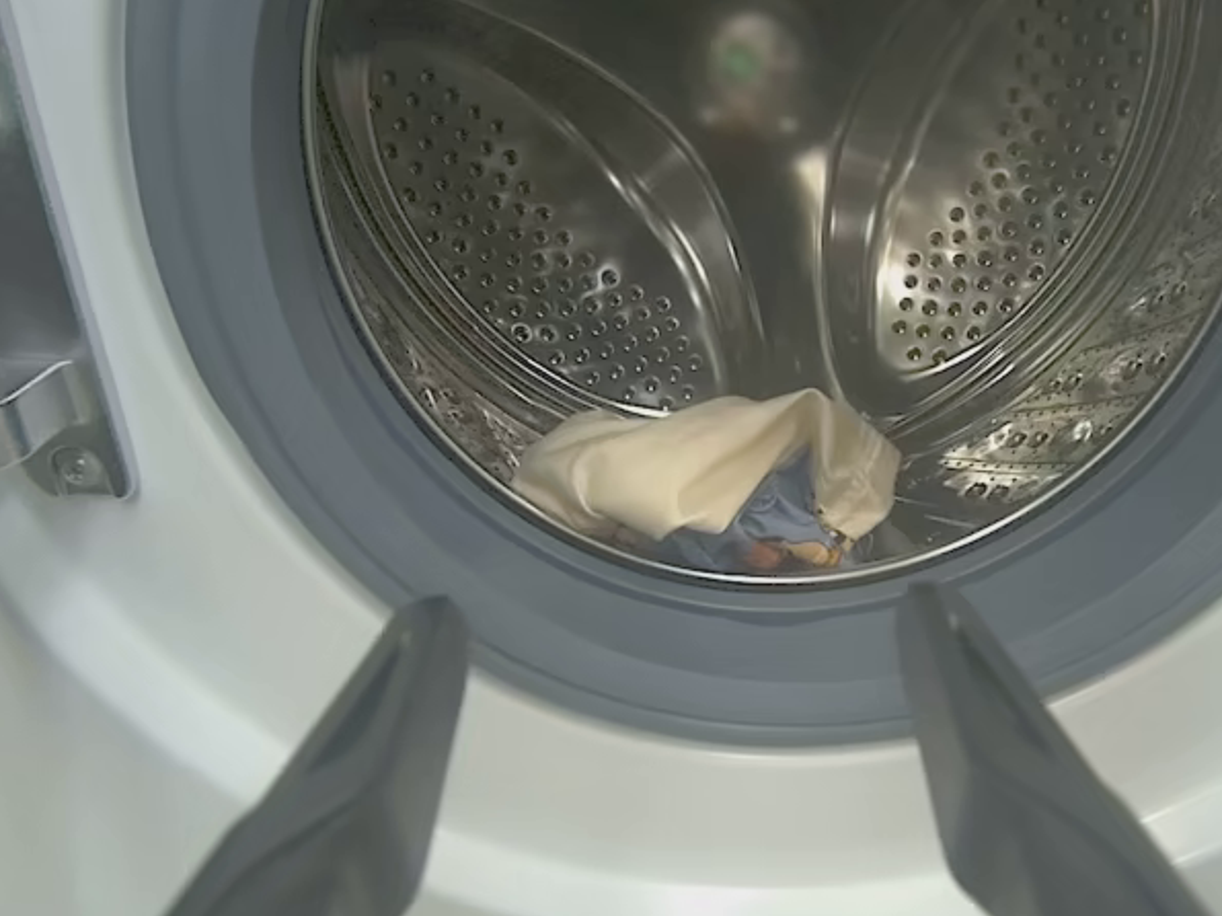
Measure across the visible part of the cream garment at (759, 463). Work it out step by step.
Actual size ≈ 15.9 cm
Edge pixels: (518, 466), (896, 462)
Size in the image = √((896 - 518)² + (466 - 462)²) = 378 px
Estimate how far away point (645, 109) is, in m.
0.572
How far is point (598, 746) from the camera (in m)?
0.337
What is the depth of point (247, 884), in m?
0.071
